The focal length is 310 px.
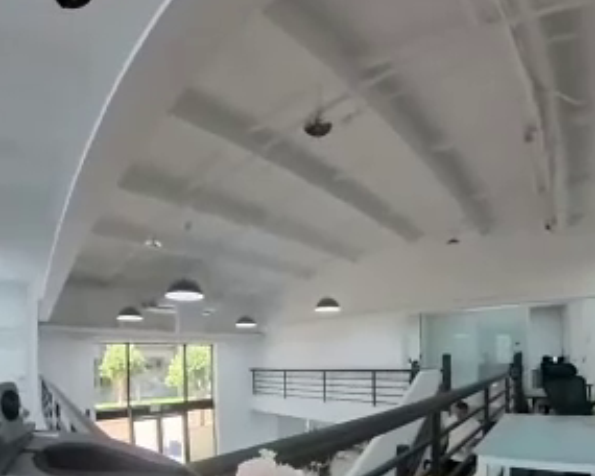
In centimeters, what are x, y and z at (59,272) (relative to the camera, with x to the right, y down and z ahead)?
(-236.4, 19.3, 280.6)

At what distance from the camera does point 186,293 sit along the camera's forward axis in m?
4.040

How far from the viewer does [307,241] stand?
18.928 feet

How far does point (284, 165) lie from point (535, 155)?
2852 millimetres

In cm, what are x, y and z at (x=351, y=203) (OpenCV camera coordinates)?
(76.1, -50.3, 459.7)

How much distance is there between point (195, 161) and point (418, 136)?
2.562m

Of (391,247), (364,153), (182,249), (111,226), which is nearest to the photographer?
(364,153)

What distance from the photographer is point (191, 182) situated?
4.325 m

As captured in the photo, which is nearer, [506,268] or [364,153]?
[364,153]

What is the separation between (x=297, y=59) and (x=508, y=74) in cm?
173.8

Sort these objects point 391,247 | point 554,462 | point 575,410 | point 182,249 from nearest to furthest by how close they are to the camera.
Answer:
point 554,462
point 575,410
point 182,249
point 391,247

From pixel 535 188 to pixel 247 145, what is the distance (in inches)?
144.10

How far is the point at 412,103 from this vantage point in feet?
9.803

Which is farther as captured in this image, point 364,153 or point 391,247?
point 391,247

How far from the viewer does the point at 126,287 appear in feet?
22.420

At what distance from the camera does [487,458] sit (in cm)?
111.6

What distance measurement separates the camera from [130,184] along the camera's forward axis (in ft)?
13.092

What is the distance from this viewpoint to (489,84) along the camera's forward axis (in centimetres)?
257.0

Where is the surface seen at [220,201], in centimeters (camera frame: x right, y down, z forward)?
(-111.2, -55.1, 471.9)

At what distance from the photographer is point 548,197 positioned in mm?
3726

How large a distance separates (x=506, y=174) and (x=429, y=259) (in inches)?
101.80

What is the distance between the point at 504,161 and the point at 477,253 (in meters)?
2.345
